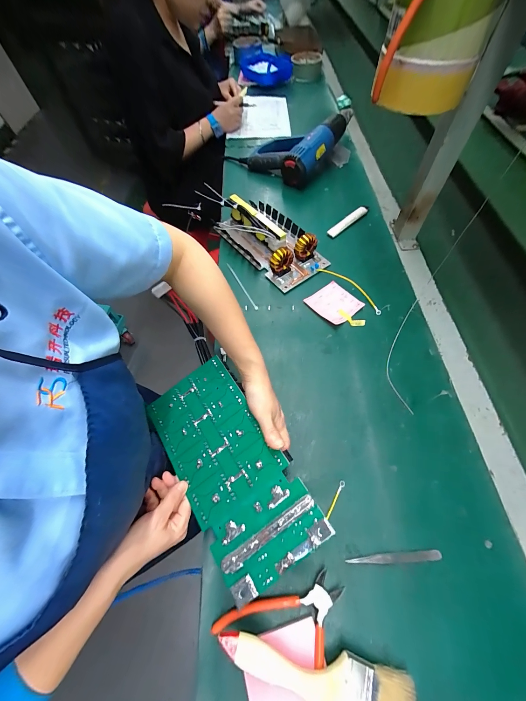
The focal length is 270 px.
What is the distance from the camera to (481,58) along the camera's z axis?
36.1 cm

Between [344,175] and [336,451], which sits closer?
[336,451]

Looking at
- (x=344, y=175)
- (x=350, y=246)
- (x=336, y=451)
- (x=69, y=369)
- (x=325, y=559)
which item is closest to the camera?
(x=69, y=369)

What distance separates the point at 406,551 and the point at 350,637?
0.114 metres

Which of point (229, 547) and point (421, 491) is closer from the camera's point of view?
point (229, 547)

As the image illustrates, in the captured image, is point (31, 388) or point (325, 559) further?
point (325, 559)

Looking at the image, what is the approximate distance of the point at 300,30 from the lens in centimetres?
89.6

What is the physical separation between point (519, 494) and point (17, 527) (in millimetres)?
538

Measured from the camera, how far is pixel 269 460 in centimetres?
33.0

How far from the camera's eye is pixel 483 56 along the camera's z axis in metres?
0.359

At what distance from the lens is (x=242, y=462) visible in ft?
1.104

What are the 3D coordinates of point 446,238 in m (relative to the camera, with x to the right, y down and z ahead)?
(0.441, -0.270, 0.651)

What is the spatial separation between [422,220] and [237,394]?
53.5cm

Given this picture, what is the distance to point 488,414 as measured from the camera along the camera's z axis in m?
0.413

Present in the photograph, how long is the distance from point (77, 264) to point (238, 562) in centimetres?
33.7

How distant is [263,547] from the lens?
29.8 centimetres

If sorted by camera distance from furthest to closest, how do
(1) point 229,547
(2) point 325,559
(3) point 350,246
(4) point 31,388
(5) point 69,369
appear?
(3) point 350,246
(2) point 325,559
(1) point 229,547
(5) point 69,369
(4) point 31,388

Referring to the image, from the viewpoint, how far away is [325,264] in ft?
1.888

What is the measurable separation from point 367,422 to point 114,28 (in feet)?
3.639

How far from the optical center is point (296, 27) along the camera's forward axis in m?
0.917

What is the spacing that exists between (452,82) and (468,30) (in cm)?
5.4

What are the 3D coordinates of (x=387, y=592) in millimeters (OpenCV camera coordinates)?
(148, 288, 322)

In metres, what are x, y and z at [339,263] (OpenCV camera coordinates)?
(0.167, -0.191, 0.591)
